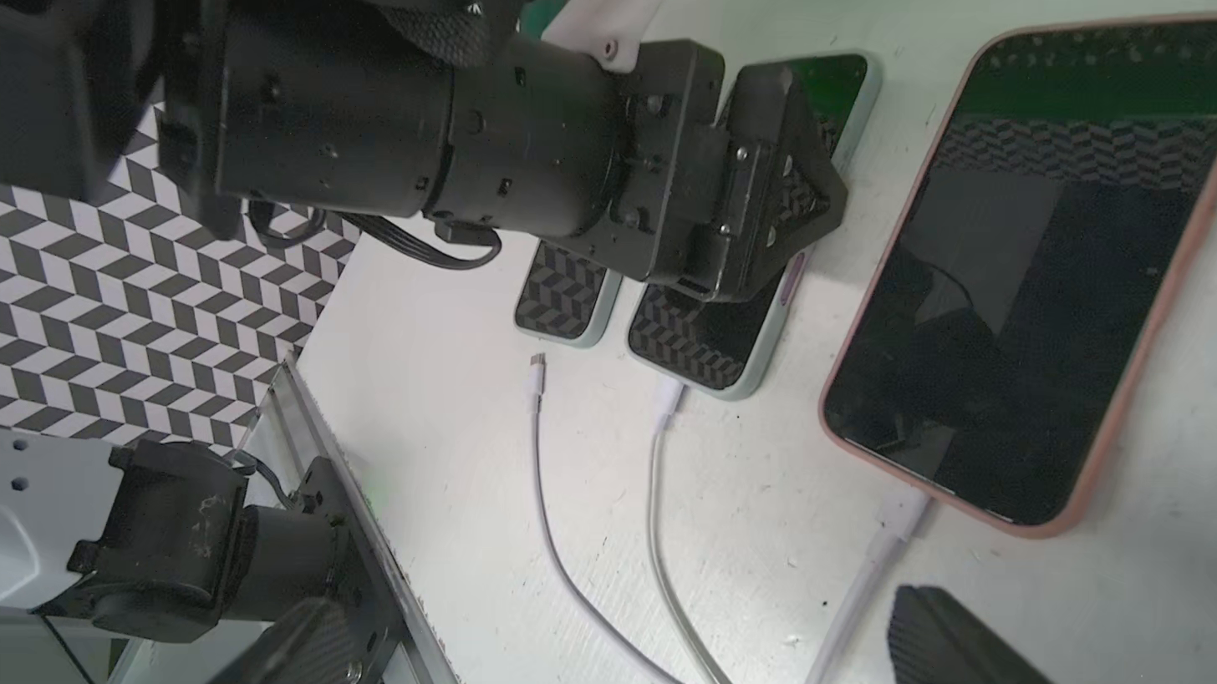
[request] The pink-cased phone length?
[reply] Approximately 15.1 cm.
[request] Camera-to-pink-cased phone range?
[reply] Roughly 16.8 cm.
